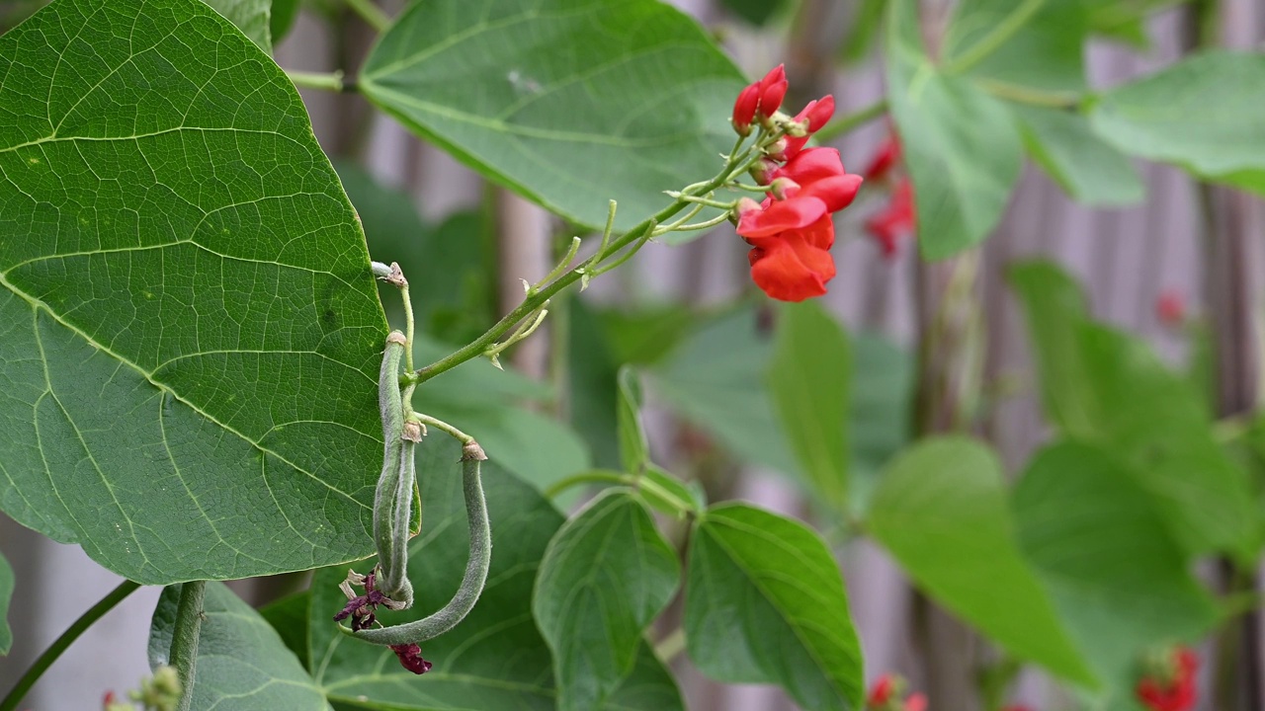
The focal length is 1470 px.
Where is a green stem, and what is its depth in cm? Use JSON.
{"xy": [574, 275], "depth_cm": 29.7}
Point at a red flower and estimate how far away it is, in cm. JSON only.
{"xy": [794, 258], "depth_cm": 30.1}
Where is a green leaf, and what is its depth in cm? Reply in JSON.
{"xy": [484, 633], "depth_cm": 38.6}
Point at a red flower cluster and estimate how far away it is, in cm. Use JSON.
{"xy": [792, 198], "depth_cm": 30.4}
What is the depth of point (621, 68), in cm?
42.7
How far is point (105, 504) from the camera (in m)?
0.301
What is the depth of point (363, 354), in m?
0.308
